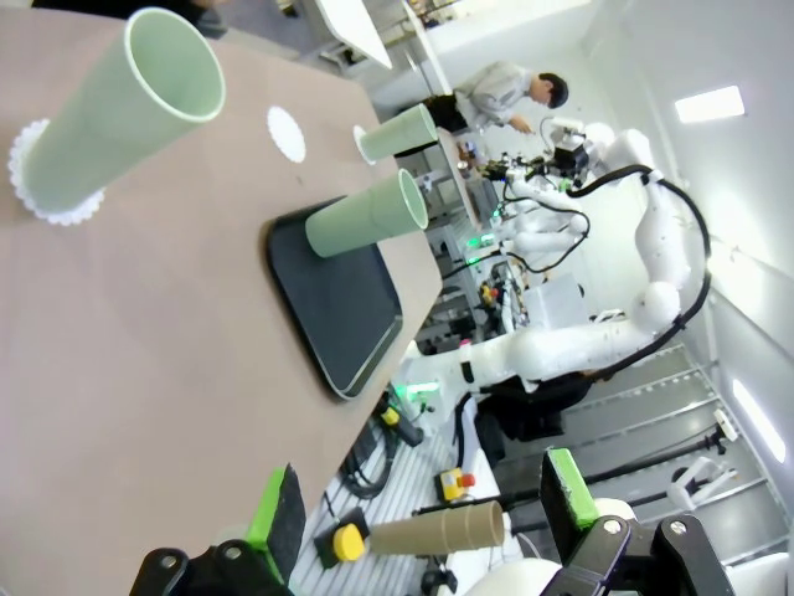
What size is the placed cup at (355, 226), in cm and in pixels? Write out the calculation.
Real size ≈ 17.4 cm
Opposite edges: (312, 249), (421, 194)
Size in pixels = √((421 − 312)² + (249 − 194)²) = 122 px
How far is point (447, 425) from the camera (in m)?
1.33
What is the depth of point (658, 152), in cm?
378.2
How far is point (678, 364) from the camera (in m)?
4.17
